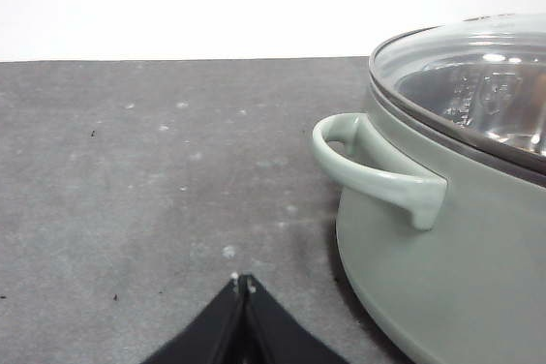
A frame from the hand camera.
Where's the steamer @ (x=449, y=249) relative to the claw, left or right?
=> right
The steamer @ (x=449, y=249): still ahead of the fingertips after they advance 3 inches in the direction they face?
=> no
